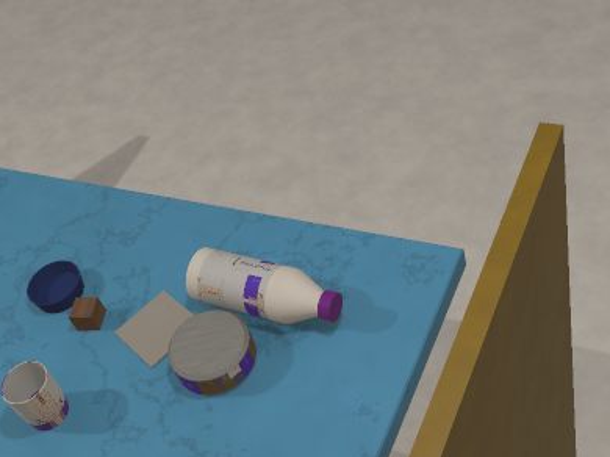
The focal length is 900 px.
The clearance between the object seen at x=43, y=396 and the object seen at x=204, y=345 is 12 cm.
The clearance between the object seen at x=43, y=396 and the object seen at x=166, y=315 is 8 cm.
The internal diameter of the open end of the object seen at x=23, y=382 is 5 cm.
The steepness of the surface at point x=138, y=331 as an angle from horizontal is 0 degrees.
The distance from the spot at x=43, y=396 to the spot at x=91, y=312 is 12 cm.
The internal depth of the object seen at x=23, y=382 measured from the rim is 6 cm.
